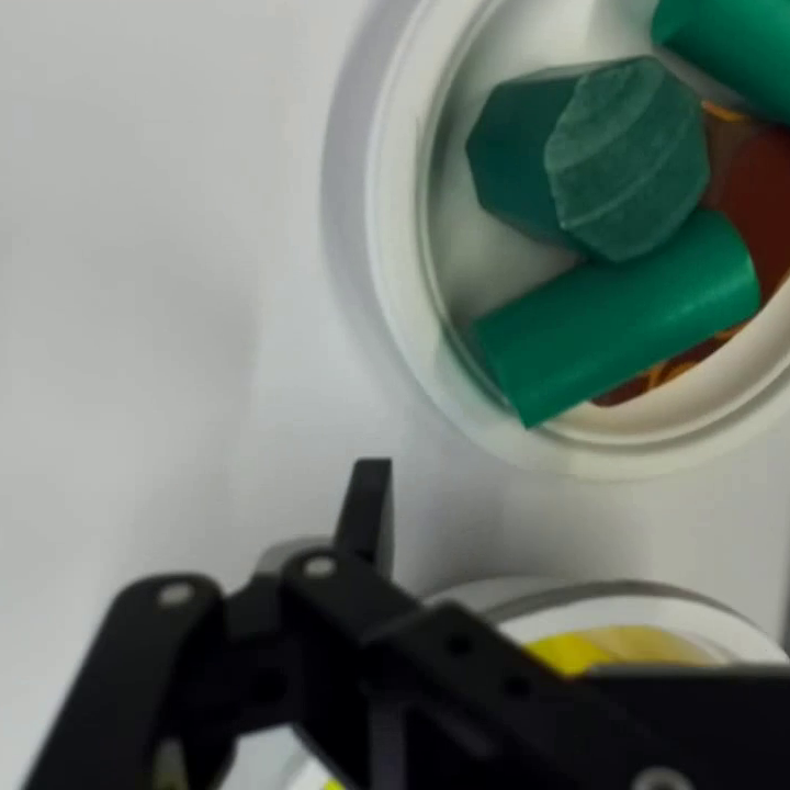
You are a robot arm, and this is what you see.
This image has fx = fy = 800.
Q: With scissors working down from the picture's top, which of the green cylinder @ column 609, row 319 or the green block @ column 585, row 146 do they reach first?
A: The green block
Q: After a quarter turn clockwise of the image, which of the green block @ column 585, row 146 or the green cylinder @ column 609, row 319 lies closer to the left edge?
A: The green cylinder
